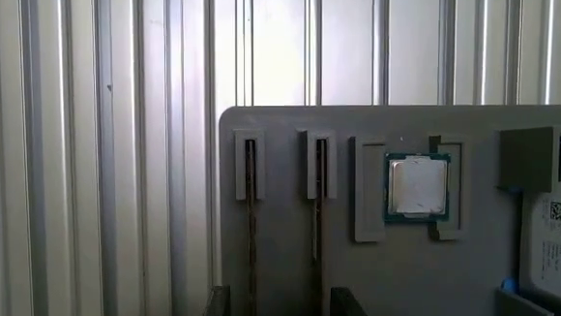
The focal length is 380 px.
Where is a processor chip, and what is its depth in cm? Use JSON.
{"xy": [418, 192], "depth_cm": 20.5}
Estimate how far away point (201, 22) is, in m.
0.21
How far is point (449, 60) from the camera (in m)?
0.22
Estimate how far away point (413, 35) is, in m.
0.22
